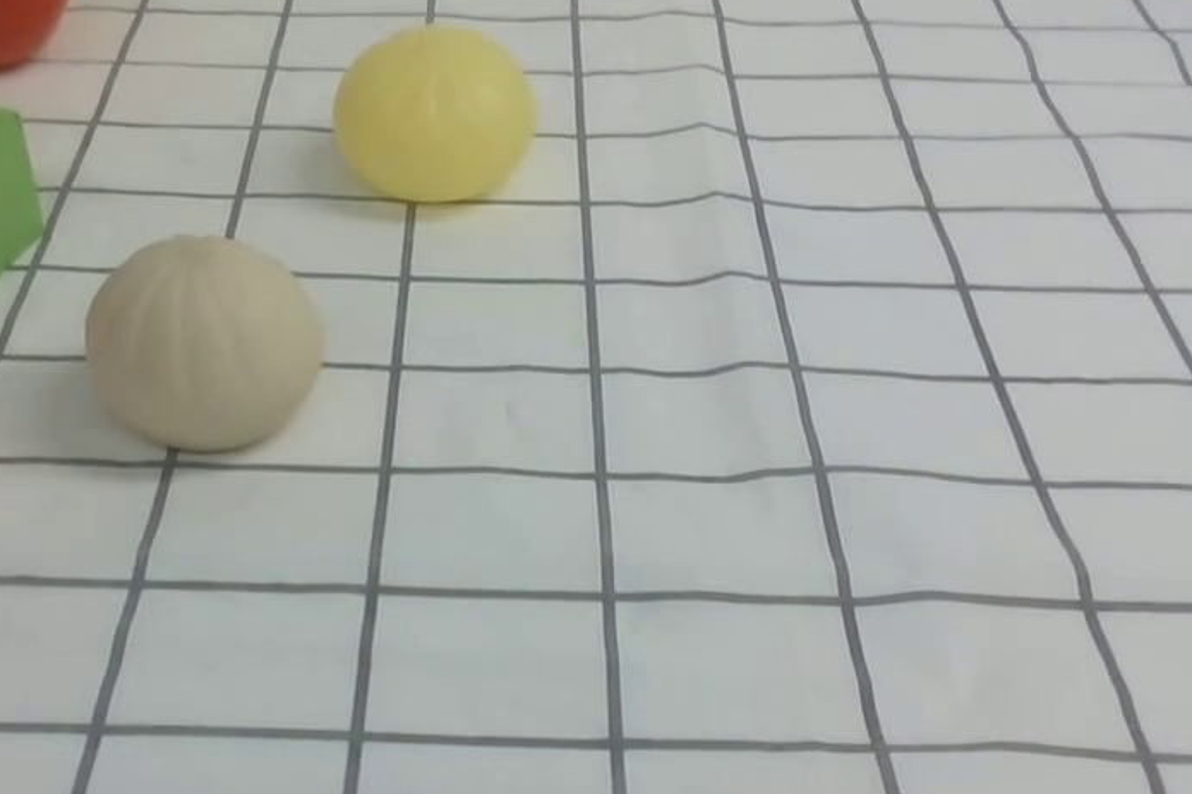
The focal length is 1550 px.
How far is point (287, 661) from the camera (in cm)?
30.3
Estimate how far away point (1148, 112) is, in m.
0.47
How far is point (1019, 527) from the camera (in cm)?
33.2
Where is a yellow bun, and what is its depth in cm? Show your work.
Location: (438, 93)
Endpoints: (333, 114), (534, 114)
Apparent span = 534 − 333 = 201 px
Real span ≈ 5.4 cm
Depth = focal length × real span ÷ apparent span = 1550 × 5.4 ÷ 201 = 41.6 cm
